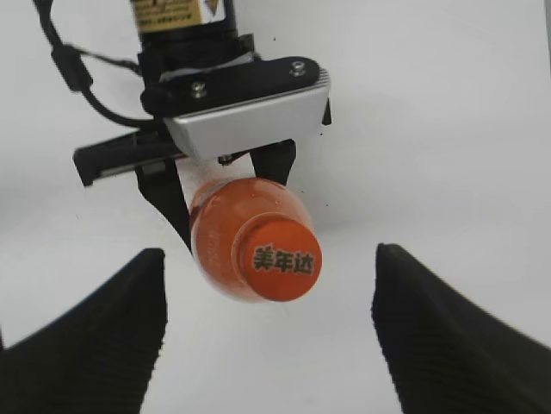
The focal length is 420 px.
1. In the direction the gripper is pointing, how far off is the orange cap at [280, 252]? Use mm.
Roughly 23mm
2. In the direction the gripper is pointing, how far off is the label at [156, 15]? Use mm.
Roughly 135mm
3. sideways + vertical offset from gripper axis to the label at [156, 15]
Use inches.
Left: 2.2in and up: 2.6in
